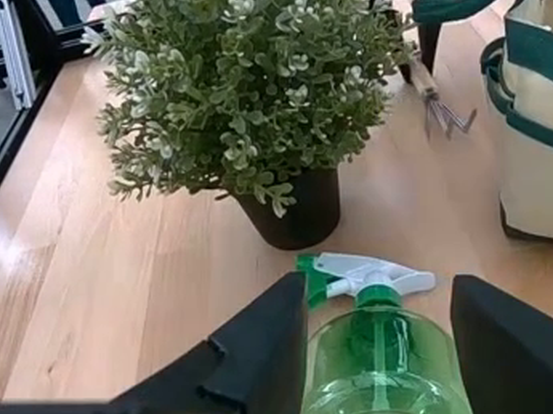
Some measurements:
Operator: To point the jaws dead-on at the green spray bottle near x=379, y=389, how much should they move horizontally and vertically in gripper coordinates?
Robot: 0.2 inches right / 3.2 inches down
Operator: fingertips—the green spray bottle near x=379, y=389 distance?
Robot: Around 4.3 inches
